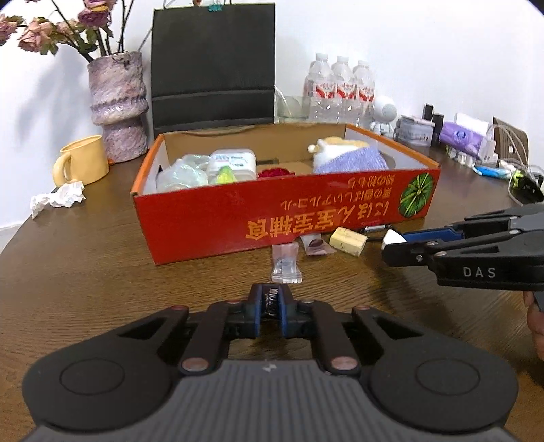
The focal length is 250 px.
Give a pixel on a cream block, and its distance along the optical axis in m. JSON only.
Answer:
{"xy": [348, 240], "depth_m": 0.225}

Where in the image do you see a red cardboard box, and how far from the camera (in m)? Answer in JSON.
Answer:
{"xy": [238, 221], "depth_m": 0.205}

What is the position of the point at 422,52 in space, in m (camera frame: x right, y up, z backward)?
(0.489, 0.570, -0.566)

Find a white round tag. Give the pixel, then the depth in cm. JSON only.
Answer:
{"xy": [392, 236], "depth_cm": 20.3}

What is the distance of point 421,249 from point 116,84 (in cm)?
54.3

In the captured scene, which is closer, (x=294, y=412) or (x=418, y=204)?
(x=294, y=412)

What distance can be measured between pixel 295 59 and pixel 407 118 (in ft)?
1.251

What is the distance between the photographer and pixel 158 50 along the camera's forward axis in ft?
1.194

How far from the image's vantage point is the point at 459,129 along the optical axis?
52.5 cm

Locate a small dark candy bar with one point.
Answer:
(270, 299)

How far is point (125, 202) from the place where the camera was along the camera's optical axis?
0.312 m

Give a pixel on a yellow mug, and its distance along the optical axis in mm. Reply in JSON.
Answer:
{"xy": [81, 162], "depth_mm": 348}

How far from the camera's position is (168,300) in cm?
17.8

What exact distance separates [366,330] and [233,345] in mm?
102

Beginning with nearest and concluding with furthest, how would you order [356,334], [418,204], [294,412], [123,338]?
[294,412] → [123,338] → [356,334] → [418,204]

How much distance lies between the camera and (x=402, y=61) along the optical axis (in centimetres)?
57.8

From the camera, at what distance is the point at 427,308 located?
0.169 meters

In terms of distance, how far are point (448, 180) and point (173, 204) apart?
501 mm

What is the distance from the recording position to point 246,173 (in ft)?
0.927

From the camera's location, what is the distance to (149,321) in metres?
0.079

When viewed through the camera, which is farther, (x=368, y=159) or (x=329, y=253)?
(x=368, y=159)

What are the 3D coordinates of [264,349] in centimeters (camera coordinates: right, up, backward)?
(-0.5, -7.7, -14.7)

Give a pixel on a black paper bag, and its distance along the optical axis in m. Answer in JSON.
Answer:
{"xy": [212, 65], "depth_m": 0.412}
